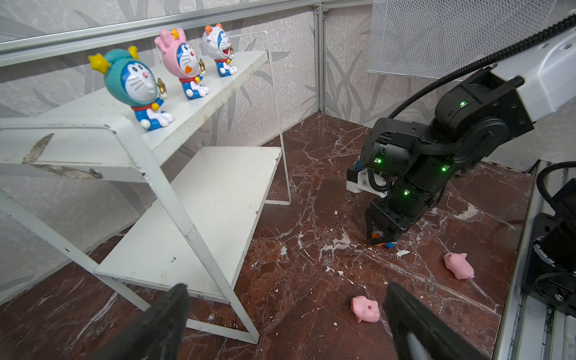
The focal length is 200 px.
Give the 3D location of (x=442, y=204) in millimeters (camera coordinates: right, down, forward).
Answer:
(369, 55, 479)

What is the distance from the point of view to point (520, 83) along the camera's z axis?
19.5 cm

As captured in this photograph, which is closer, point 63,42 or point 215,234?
point 215,234

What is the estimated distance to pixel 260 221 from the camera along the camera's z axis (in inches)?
20.04

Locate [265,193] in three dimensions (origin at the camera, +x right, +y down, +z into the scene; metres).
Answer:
(-0.037, 0.023, 0.341)

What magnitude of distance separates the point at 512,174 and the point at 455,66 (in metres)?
0.300

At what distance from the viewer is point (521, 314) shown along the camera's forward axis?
0.316 meters

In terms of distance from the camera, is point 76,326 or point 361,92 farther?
point 361,92

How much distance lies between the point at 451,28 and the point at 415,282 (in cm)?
56.8

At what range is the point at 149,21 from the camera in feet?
1.420

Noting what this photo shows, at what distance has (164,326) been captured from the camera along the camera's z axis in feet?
0.256

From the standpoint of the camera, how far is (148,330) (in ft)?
0.226

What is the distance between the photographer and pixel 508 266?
366mm

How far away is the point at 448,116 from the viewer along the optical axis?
0.811 feet

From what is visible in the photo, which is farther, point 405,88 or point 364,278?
point 405,88

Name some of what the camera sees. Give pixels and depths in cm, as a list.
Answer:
- white shelf (202, 211): 32.5 cm
- teal-hat (137, 87): 13.0 cm
- pig (365, 308): 32.2 cm

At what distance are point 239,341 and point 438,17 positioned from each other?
0.800m

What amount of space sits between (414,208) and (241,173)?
0.301 meters
